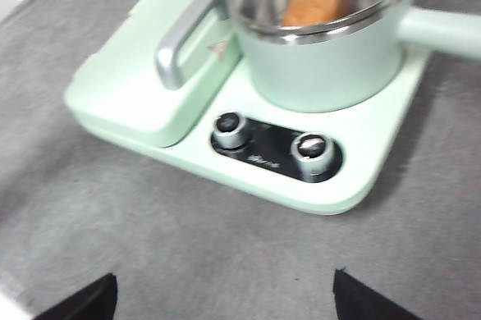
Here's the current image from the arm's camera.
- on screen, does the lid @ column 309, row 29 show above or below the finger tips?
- Above.
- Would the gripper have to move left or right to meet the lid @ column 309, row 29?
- Right.
